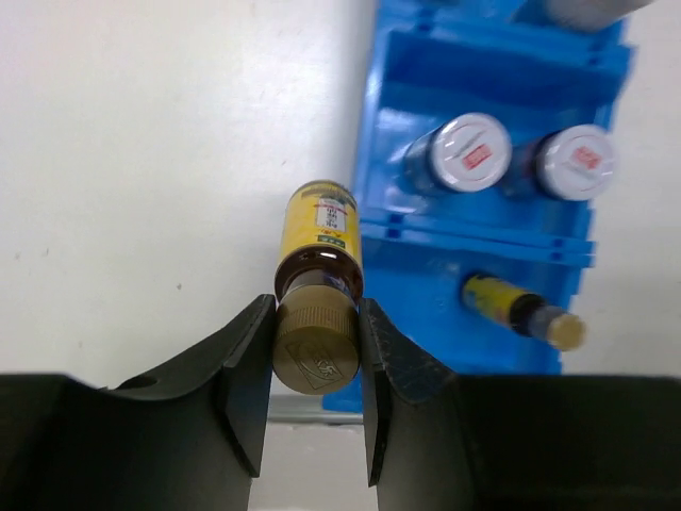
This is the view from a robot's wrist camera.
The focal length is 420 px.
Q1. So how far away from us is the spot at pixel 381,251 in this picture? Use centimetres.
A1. About 43.0 centimetres

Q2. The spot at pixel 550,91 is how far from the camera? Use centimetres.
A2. About 37.2 centimetres

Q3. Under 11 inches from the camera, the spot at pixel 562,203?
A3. No

